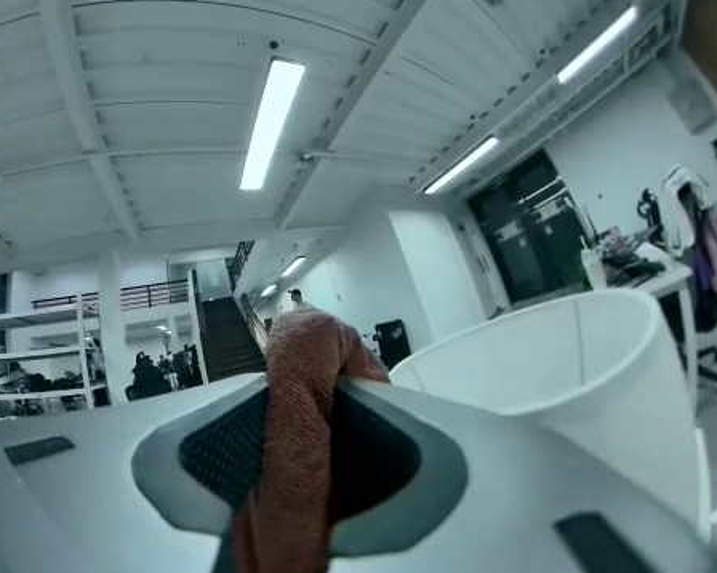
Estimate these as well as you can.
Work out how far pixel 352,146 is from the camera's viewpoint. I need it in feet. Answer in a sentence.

The camera is 7.9 feet from pixel 352,146.

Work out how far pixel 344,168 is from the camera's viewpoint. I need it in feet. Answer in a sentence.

The camera is 9.0 feet from pixel 344,168.

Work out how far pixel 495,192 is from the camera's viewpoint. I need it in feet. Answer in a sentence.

The camera is 13.5 feet from pixel 495,192.

